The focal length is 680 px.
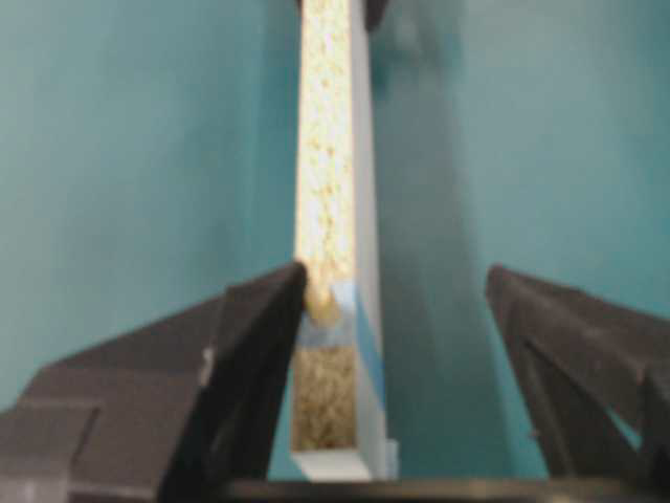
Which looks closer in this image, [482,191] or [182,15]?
[482,191]

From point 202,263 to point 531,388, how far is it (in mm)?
109

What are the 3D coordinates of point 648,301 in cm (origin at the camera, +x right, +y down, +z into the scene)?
(8.8, 1.1, 18.7)

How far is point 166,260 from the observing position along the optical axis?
20.1cm

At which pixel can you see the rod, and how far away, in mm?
(321,302), 150 mm

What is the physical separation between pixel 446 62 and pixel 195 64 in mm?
86

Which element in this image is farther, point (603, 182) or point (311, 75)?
point (603, 182)

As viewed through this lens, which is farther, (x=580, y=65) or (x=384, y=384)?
(x=580, y=65)

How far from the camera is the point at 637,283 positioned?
18.9 centimetres

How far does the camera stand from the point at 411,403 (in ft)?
0.589

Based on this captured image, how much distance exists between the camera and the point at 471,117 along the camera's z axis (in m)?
0.218

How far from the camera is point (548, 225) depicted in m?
0.199

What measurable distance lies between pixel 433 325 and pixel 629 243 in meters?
0.062

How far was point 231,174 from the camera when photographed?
0.701 ft

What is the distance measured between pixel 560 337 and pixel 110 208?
153 mm

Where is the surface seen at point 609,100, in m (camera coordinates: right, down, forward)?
(0.090, -0.052, 0.218)

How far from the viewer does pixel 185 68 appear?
0.235 meters

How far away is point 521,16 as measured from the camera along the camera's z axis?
0.237 m
